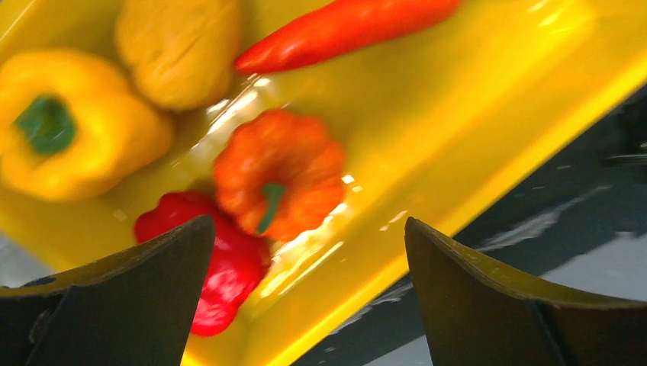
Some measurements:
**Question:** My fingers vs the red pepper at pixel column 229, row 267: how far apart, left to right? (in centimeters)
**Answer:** 4.9 centimeters to the left.

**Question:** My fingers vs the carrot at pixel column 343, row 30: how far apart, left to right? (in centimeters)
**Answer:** 1.7 centimeters to the right.

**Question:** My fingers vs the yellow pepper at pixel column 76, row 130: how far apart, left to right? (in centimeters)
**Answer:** 11.0 centimeters to the left.

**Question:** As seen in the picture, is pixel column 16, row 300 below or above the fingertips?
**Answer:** Below.

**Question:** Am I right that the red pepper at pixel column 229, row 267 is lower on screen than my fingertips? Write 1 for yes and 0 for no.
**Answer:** 1.

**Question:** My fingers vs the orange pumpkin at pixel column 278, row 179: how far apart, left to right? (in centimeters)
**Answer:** 2.0 centimeters to the left.

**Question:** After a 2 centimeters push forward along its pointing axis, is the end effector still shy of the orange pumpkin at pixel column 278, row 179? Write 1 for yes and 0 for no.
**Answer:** 1

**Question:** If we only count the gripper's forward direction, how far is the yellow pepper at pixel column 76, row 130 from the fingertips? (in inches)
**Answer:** 1.4 inches.

